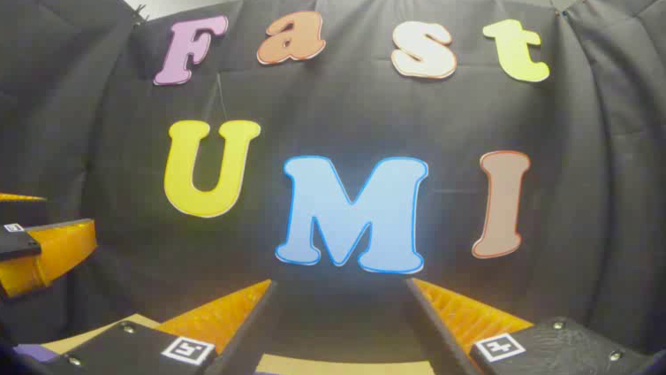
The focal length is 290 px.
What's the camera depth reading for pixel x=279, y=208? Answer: Measured from the camera, pixel x=279, y=208 is 69.7 cm away.
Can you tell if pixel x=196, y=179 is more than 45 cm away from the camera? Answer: yes
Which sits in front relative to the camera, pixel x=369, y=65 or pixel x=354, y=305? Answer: When pixel x=369, y=65 and pixel x=354, y=305 are compared by distance to the camera, the closer is pixel x=354, y=305.
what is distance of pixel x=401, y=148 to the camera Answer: Measured from the camera, pixel x=401, y=148 is 68.9 cm away.
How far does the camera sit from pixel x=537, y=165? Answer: Along the camera's viewing axis, pixel x=537, y=165 is 65.1 cm out.
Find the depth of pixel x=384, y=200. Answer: Pixel x=384, y=200 lies at roughly 66.5 cm from the camera.
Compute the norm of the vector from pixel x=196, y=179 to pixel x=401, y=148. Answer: The segment joining pixel x=196, y=179 and pixel x=401, y=148 has a length of 55.9 cm.
